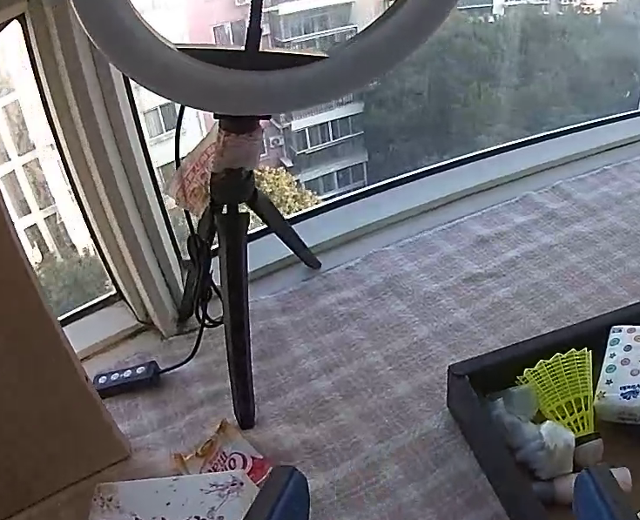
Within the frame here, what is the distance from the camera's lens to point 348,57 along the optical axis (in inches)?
12.76

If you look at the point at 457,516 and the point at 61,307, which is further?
the point at 61,307

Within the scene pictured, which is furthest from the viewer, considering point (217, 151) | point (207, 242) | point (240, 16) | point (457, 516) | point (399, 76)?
point (399, 76)

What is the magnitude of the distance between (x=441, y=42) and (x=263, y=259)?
0.942 feet

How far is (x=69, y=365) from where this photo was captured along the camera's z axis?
34.4cm

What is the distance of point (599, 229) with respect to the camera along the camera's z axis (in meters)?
0.52

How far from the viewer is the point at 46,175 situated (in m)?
0.41

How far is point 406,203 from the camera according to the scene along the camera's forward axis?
570mm

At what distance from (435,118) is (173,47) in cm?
35.5

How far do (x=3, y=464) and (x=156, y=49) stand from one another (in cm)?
30.9

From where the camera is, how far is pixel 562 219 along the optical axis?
540 millimetres

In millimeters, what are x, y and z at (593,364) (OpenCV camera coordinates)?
(201, 75, 354)

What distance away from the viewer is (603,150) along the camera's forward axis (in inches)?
25.58

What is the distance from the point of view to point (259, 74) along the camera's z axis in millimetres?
315

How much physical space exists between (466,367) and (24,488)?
0.35 m

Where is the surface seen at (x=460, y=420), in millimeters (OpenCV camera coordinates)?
(97, 112, 354)

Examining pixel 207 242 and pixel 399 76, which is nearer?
pixel 207 242

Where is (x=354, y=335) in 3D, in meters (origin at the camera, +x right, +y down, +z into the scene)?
(0.029, 0.064, 0.448)

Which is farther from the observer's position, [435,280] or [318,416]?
[435,280]

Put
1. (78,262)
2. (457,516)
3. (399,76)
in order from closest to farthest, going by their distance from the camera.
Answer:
(457,516), (78,262), (399,76)

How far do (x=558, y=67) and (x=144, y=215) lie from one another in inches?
20.07

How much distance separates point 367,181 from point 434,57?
15.3 cm

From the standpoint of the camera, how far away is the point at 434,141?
0.59 meters
